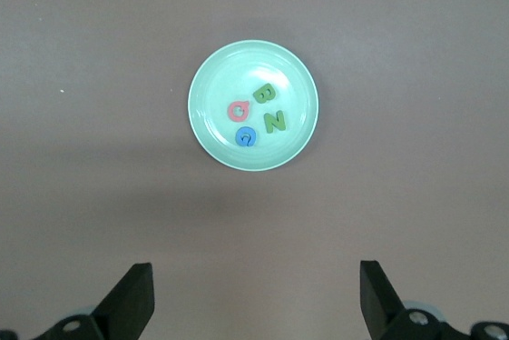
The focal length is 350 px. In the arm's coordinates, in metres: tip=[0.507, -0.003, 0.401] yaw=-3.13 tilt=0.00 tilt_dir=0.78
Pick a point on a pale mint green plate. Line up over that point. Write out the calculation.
Pale mint green plate: pixel (258, 74)
Spot straight below the gripper: (271, 147)
Offset right in the picture ≈ -0.019 m
Offset up in the picture ≈ 0.115 m
Picture right, in the arm's axes = (cos(yaw), sin(yaw)) = (cos(-3.13), sin(-3.13)) = (-1.000, -0.012)
Picture up, in the arm's axes = (-sin(yaw), cos(yaw)) = (0.012, -1.000)
Move = offset right × picture right + offset up × picture up = -0.019 × (-1.000, -0.012) + 0.115 × (0.012, -1.000) = (0.020, -0.115) m
New position = tip + move = (0.507, -0.003) + (0.020, -0.115) = (0.527, -0.118) m
Distance to move = √(0.020² + (-0.115)²) = 0.117 m
Lined up to begin with (within 0.02 m)? 0.117 ≥ 0.02, so no
